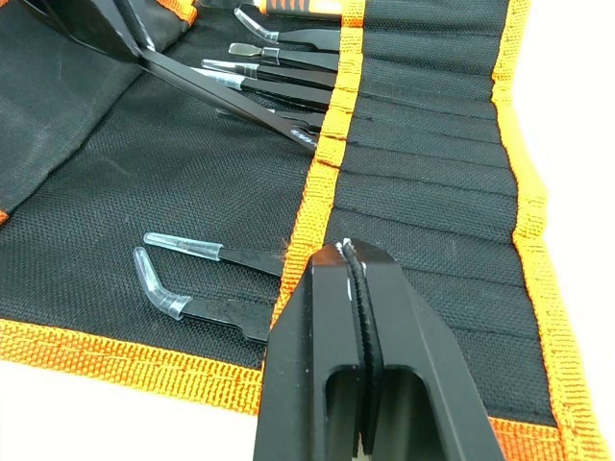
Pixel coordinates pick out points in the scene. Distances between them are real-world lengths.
The point at <566, 187> lies at a distance from the point at <295, 154> of about 8.8cm.
The picture puts the point at <86, 16> at a depth of 11.6cm.
The estimated depth of the point at <566, 187> from the camera is 12.1cm.
Between the point at <295, 154> and the point at <528, 401>, the lens is nearest to the point at <528, 401>.
